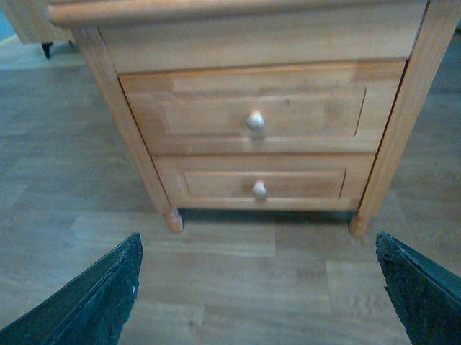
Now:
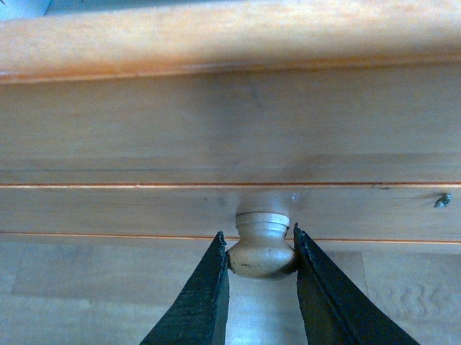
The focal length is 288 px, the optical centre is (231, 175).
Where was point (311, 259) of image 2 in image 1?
on the gripper
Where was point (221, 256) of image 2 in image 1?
on the gripper
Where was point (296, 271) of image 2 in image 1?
on the gripper
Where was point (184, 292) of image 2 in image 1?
on the gripper
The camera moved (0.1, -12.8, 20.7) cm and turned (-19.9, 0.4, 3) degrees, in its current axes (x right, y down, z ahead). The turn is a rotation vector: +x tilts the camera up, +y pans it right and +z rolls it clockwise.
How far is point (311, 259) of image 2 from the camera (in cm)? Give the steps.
In image 1: it moves with the camera, so can't triangulate
Depth ≈ 7.9 cm
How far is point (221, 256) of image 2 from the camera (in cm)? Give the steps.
In image 1: it moves with the camera, so can't triangulate
Depth ≈ 8.0 cm
